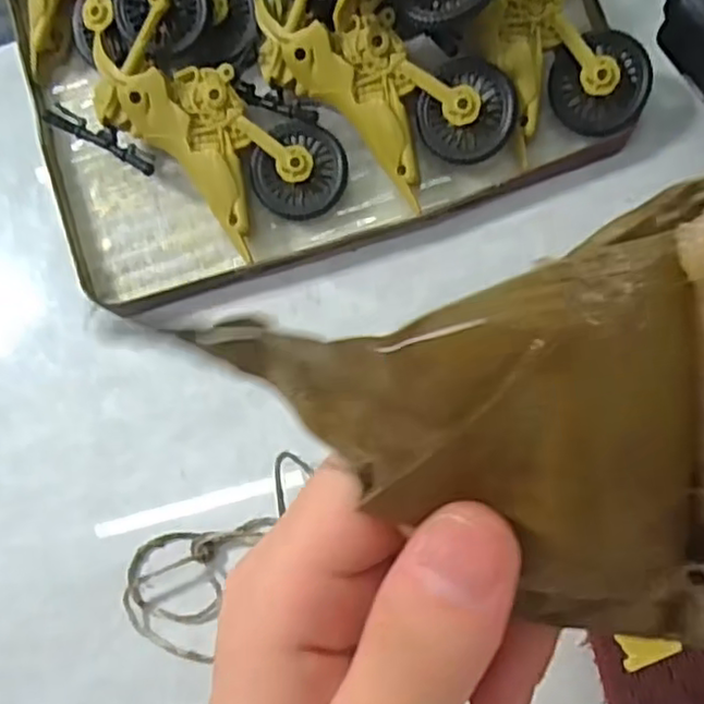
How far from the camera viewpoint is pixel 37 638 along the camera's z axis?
278 millimetres

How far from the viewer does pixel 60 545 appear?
0.946ft

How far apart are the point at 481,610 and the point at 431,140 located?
22.1 cm

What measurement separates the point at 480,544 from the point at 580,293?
1.52 inches

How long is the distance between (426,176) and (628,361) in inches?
8.65

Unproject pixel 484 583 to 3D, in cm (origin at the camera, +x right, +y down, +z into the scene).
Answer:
(2.0, 3.5, 10.2)

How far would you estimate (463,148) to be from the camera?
0.286m

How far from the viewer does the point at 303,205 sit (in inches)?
11.52

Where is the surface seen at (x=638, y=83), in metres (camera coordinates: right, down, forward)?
(0.112, -0.104, 0.281)

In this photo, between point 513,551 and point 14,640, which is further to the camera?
point 14,640

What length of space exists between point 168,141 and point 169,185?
22mm

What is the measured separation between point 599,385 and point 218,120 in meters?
0.233

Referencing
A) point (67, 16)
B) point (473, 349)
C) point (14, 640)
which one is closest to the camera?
point (473, 349)

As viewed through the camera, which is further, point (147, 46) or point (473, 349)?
point (147, 46)

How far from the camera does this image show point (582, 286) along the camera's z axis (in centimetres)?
9.3

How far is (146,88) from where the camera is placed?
28.6 centimetres

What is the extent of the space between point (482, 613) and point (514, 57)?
238 mm

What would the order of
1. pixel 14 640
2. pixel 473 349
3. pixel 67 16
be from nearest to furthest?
1. pixel 473 349
2. pixel 14 640
3. pixel 67 16

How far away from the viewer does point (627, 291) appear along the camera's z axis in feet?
0.309

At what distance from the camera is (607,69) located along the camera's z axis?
27.5 cm

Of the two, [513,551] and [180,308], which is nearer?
[513,551]

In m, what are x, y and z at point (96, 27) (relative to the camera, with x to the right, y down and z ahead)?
(-0.103, -0.130, 0.302)

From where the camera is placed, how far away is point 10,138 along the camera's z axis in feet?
1.086
